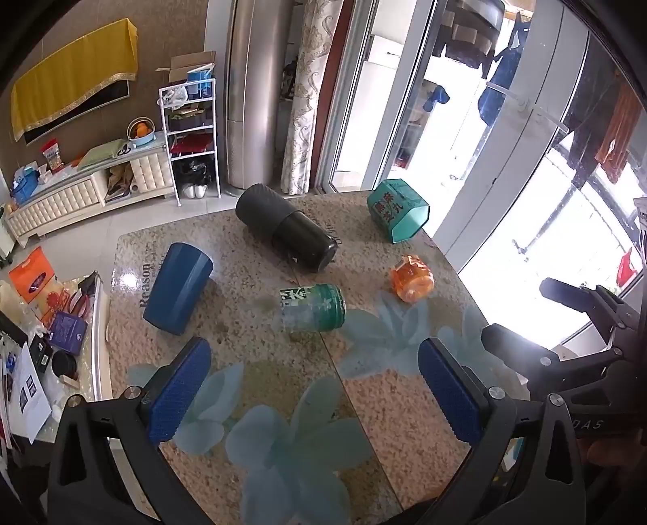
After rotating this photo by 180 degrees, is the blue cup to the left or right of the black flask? right
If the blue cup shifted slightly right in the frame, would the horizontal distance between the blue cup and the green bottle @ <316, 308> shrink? yes
